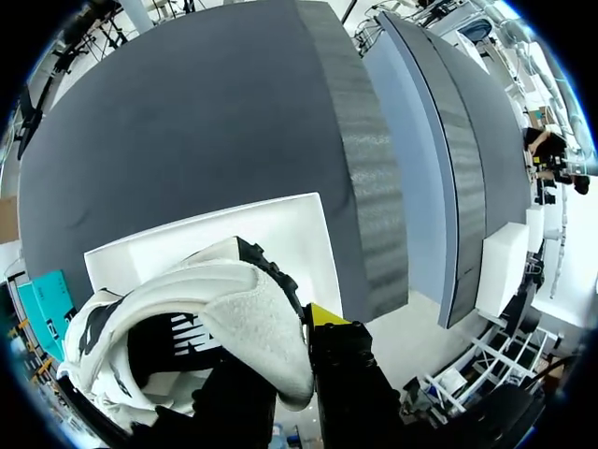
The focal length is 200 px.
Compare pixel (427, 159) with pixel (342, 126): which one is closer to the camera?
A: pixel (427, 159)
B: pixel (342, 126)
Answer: B
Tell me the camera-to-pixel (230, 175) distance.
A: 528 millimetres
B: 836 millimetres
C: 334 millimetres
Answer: C
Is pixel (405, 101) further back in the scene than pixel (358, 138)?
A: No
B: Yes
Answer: B
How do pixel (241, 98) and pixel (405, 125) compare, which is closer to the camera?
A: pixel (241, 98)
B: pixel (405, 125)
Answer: A
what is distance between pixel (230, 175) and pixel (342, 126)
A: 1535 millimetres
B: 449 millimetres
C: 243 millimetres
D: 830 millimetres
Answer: C
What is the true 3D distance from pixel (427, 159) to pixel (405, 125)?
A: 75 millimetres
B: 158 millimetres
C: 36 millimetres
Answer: B
